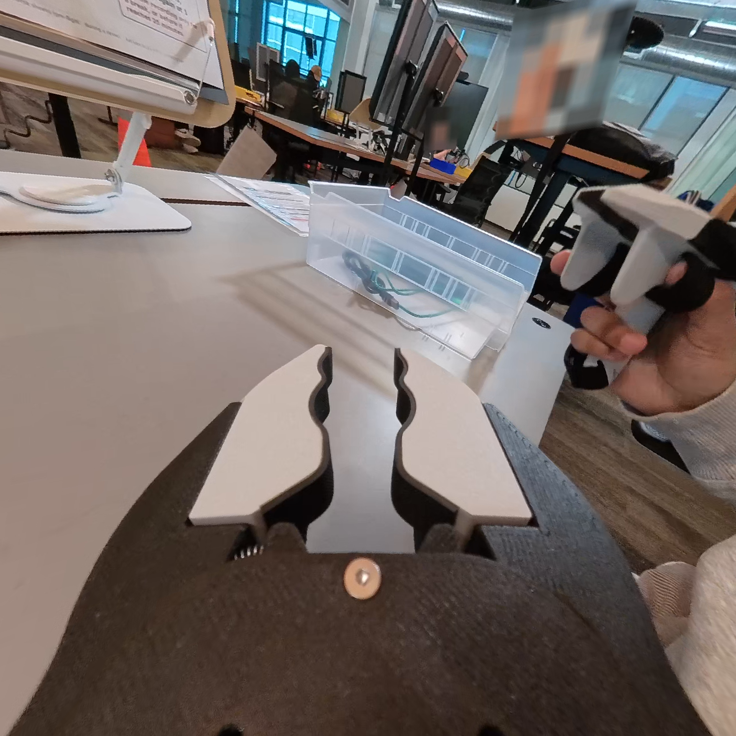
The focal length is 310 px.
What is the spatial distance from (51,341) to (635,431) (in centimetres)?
56.0

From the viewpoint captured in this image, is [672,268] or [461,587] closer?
[461,587]

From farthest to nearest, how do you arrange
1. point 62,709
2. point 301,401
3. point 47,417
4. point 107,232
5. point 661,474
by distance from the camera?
point 661,474
point 107,232
point 47,417
point 301,401
point 62,709

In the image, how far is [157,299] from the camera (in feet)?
0.922

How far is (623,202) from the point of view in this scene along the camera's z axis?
176mm

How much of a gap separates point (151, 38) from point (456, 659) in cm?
48.4

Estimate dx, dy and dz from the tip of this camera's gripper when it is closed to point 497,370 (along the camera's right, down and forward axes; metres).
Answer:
(0.157, 0.011, 0.226)

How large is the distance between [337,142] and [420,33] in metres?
1.507

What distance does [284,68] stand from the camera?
3.099 metres

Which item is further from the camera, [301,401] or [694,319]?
[694,319]

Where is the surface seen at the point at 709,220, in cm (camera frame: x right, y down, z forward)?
(19.0, -8.2, 17.2)

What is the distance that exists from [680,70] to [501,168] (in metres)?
4.071

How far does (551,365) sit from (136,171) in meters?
0.727

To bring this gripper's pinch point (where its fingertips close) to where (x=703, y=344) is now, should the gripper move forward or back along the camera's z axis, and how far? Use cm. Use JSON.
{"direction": "forward", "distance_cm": 6.4}

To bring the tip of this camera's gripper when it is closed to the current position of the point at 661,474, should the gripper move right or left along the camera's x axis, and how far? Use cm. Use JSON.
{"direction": "right", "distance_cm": 150.1}

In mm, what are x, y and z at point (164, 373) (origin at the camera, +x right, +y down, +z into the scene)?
(-144, 4, 219)

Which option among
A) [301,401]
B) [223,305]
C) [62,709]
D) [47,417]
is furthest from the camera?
[223,305]

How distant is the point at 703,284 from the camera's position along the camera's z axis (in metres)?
0.184

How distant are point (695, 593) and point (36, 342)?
43.2cm

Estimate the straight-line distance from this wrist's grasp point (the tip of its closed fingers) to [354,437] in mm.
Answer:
102

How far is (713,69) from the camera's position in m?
4.072

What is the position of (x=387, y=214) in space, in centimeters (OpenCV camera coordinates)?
(3.4, -26.8, 53.9)

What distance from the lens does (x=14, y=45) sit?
222 mm

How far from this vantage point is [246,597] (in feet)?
0.157

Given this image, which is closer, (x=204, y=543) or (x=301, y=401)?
(x=204, y=543)

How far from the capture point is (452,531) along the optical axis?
6.0 cm

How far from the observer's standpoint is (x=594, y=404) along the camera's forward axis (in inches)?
75.70
